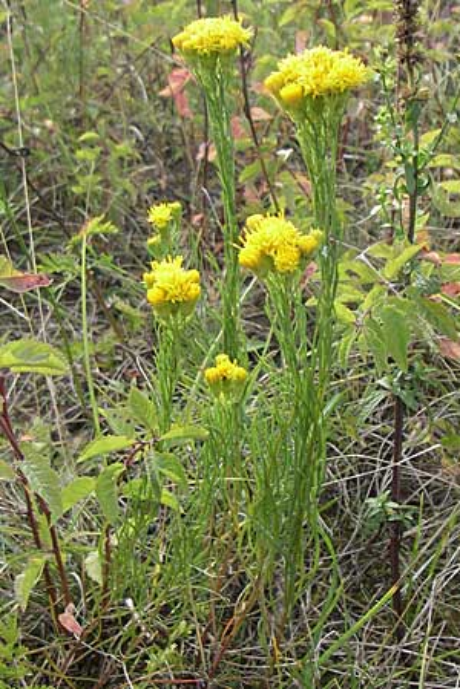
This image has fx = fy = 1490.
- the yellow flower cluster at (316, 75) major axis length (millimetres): 55
